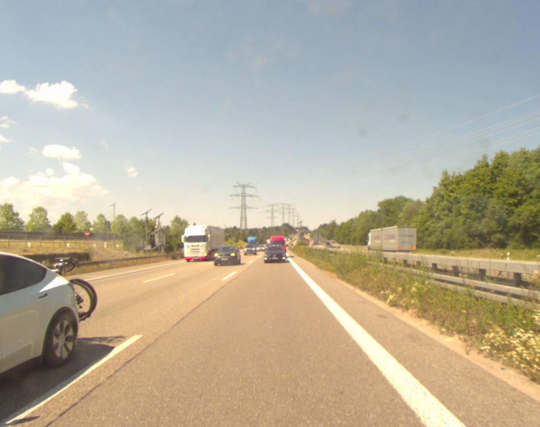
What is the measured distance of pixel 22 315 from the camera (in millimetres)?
4797

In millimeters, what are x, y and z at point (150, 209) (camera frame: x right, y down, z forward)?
(-14707, -278, 51557)

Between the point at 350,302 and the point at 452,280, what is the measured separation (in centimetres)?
270

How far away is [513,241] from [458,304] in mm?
46231

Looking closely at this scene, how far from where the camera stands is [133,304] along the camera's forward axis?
12.2 m

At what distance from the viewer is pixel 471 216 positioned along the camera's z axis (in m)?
56.7

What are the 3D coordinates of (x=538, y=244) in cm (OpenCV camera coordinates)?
(2743, 331, 4216)

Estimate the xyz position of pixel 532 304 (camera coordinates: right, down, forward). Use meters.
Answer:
(3.85, 1.35, 5.98)

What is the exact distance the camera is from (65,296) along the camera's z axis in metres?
5.92

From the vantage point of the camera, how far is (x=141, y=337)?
7690mm

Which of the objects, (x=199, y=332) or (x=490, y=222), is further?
(x=490, y=222)

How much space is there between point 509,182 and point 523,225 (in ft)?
20.0

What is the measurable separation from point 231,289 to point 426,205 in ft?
221

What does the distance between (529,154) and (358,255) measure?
42830 mm

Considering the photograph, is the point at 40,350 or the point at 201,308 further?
the point at 201,308

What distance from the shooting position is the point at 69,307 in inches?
230

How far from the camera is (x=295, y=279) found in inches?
744

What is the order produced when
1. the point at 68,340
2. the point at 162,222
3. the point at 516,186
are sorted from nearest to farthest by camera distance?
1. the point at 68,340
2. the point at 516,186
3. the point at 162,222

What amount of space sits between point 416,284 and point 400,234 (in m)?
45.7

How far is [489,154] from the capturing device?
2337 inches

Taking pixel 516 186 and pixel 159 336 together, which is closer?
pixel 159 336

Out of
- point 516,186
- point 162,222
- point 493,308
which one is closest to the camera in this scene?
point 493,308

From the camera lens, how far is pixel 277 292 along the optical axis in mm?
14026
